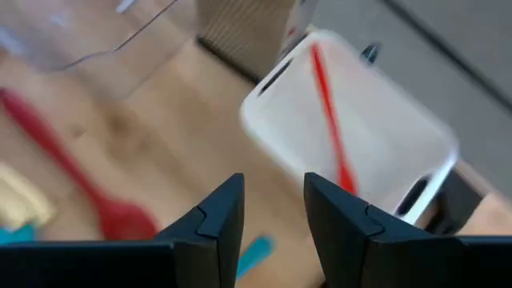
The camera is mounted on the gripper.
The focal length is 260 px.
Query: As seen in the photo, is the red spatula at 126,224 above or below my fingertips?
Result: Below.
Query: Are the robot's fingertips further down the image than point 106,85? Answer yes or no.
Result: Yes.
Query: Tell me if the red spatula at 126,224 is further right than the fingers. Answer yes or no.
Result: No.
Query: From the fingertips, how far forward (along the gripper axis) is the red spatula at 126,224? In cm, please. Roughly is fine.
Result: 14
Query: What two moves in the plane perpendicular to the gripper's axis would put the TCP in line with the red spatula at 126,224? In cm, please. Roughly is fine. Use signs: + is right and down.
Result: (-15, 13)
